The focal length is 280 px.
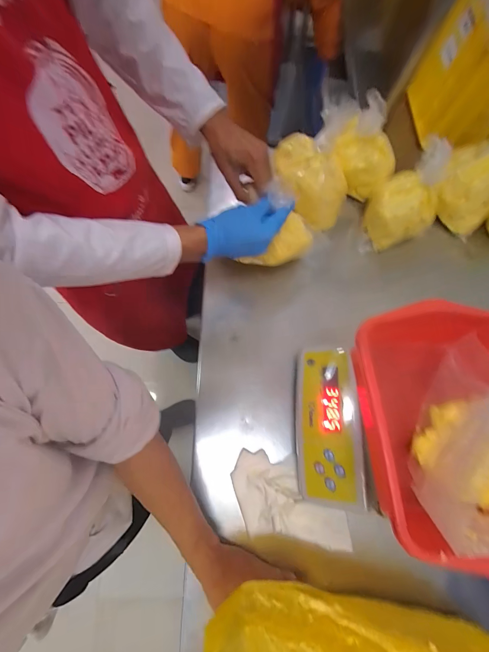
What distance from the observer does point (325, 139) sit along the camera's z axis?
1.943 feet

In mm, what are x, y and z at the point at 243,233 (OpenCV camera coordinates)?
(-1, -135, 411)

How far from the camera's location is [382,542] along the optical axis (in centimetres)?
58.0

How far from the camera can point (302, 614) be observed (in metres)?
0.321

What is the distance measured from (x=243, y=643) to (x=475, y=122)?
1228 mm

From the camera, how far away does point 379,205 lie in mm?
601

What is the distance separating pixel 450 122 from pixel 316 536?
1122mm

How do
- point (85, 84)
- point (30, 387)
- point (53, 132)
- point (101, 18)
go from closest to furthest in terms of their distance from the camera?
point (30, 387) < point (53, 132) < point (85, 84) < point (101, 18)

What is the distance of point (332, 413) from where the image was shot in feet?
1.509

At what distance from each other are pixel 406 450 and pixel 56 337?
1.475 ft

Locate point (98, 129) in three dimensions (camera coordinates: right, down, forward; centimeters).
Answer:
(-17.7, -23.8, 34.4)

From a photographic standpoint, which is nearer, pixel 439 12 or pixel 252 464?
pixel 252 464

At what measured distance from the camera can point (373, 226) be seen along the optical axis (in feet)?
2.064

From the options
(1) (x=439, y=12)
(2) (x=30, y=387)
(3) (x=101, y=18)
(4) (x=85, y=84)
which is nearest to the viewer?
(2) (x=30, y=387)

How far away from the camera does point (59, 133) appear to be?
311 mm

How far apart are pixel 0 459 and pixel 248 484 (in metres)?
0.380

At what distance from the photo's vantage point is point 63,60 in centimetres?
32.4

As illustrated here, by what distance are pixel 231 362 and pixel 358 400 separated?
248 mm

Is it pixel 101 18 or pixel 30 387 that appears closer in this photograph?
pixel 30 387

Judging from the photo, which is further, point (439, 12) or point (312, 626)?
point (439, 12)

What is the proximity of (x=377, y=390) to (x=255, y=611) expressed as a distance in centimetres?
32.1

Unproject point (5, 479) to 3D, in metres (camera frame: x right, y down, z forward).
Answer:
(-0.148, 0.095, 0.176)

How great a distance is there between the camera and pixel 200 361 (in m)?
0.574
